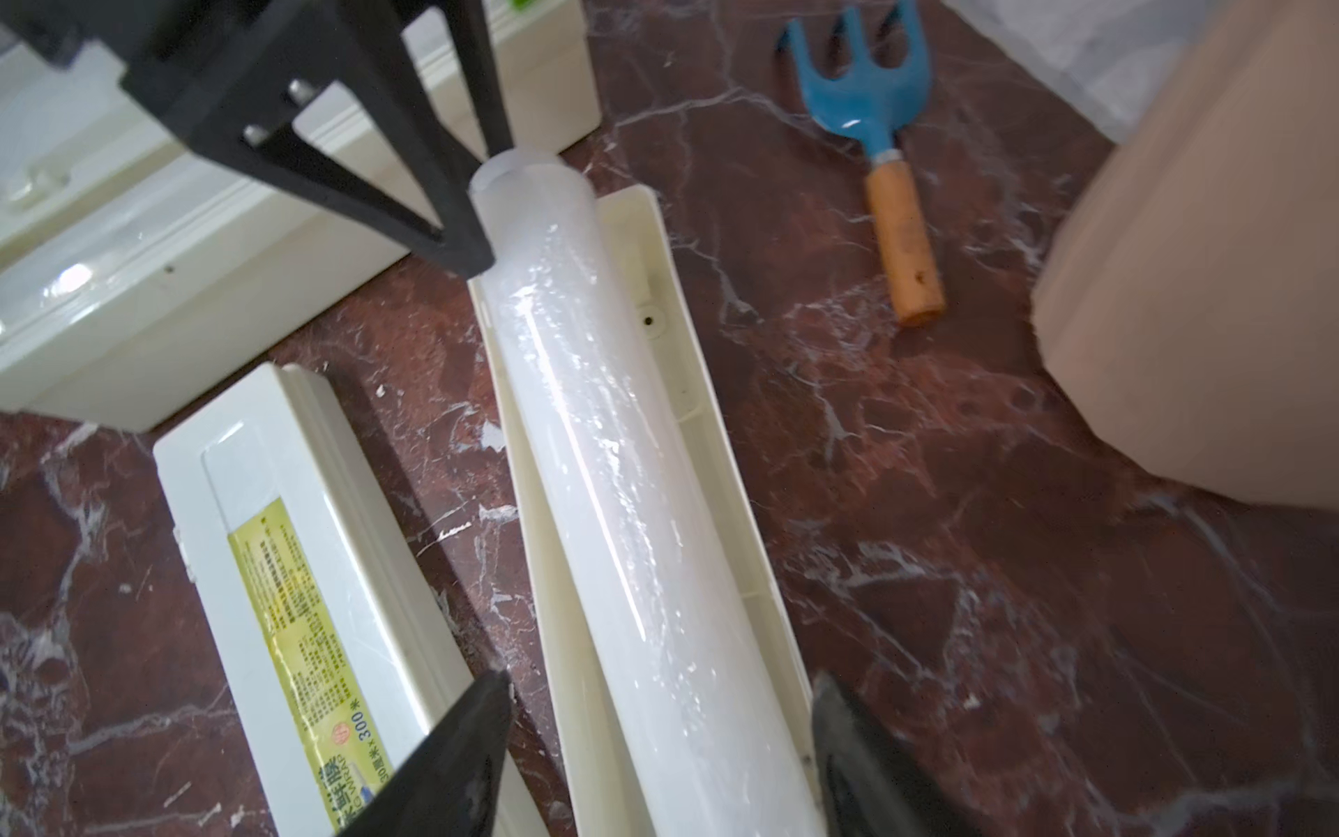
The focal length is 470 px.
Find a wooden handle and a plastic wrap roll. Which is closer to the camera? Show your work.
Wooden handle: at (890, 187), depth ≈ 24.3 cm
Plastic wrap roll: at (676, 646), depth ≈ 14.6 cm
Compare the depths: 14.6 < 24.3
Closer: plastic wrap roll
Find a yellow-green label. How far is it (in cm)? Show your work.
Location: (337, 730)
Edge pixels: (278, 675), (343, 650)
Apparent span = √((343 − 278)² + (675 − 650)²) = 70 px
Physical span ≈ 3.1 cm
Depth = focal length × physical span ÷ apparent span = 470 × 3.1 ÷ 70 = 20.8 cm
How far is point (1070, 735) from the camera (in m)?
0.194
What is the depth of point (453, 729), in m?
0.076
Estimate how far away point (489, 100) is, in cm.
16.5
